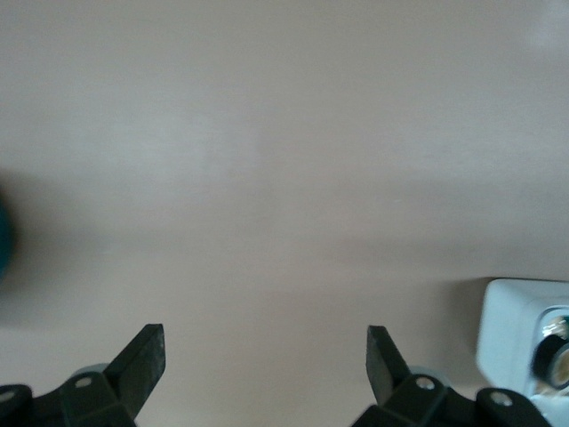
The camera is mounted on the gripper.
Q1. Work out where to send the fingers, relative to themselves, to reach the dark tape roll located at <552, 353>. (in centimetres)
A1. 29.5 cm to the right, then 10.1 cm down, then 19.5 cm forward

